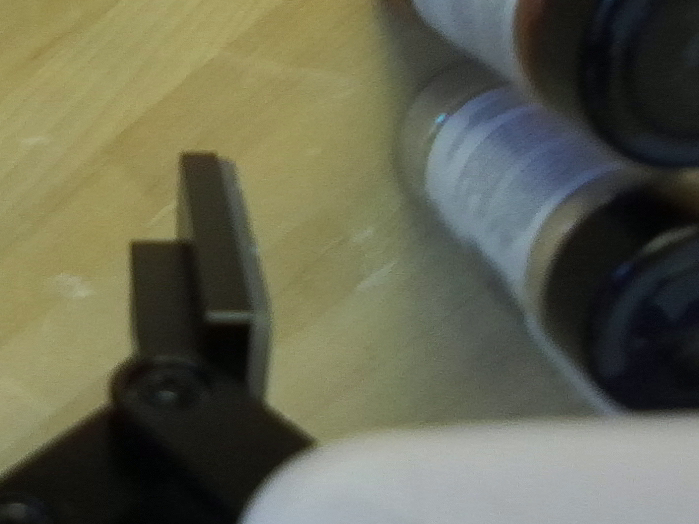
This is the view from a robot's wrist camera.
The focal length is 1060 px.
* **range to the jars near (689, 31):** 19.3 cm.
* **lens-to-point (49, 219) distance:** 28.4 cm.
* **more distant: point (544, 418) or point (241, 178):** Point (544, 418).
